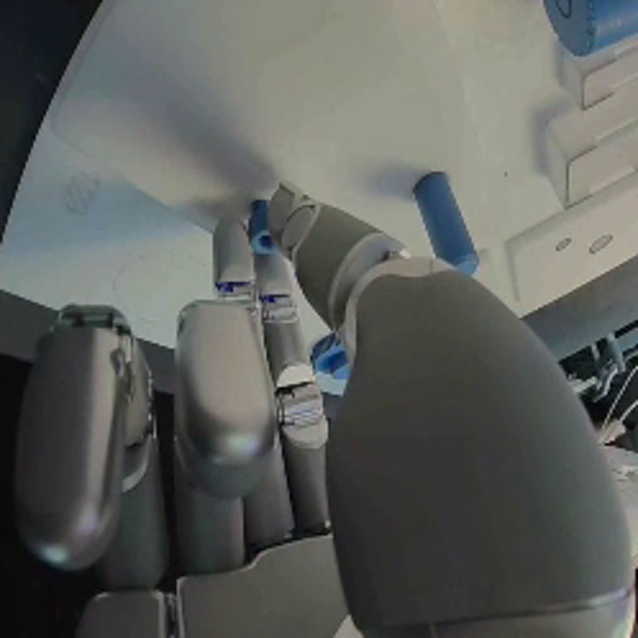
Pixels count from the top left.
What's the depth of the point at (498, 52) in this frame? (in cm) 10.6 centimetres
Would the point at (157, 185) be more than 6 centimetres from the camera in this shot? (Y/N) Y
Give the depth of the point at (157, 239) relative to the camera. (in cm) 16.0 centimetres
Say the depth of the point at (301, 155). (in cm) 13.3 centimetres
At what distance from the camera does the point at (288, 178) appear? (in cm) 14.1 centimetres
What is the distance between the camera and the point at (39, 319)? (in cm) 17.9 centimetres
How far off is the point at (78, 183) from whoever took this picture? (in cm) 12.4 centimetres
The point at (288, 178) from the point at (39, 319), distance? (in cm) 17.3 centimetres
